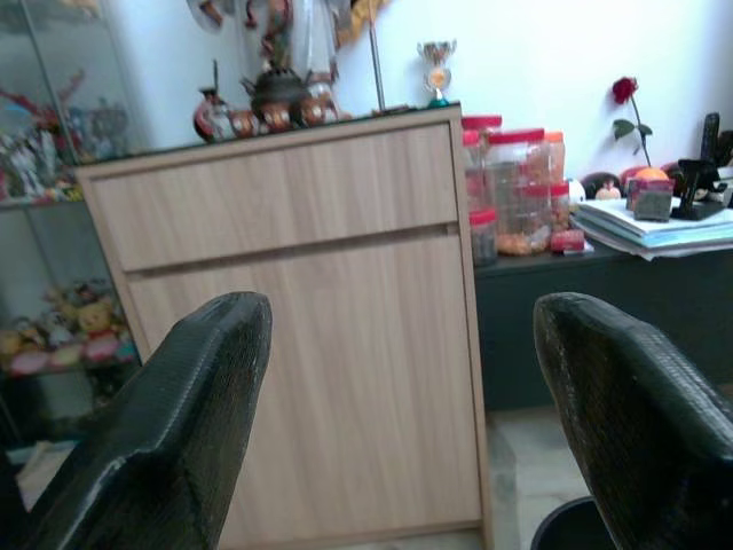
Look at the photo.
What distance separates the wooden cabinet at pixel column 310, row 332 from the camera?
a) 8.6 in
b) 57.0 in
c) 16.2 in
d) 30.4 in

d)

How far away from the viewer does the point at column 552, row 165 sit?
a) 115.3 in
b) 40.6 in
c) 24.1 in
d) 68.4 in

b)

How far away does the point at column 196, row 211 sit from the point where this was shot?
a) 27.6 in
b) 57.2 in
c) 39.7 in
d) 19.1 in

a)

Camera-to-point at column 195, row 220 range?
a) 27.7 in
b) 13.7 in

a)

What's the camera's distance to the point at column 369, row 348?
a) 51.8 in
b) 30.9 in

b)

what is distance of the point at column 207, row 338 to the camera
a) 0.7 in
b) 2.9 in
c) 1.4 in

b)

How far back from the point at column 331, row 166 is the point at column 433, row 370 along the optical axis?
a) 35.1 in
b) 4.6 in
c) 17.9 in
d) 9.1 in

b)

